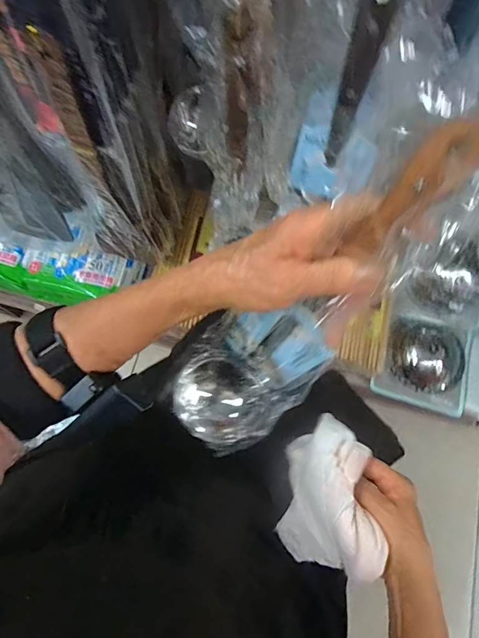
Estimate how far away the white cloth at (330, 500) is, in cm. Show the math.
Endpoints: (325, 413), (355, 583)
True size ≈ 16.7 cm
Size in the image = √((355 - 325)² + (583 - 413)²) = 173 px
Focal length ≈ 410 px
Distance = focal length × true size / size in the image = 410 × 16.7 / 173 = 39.6 cm
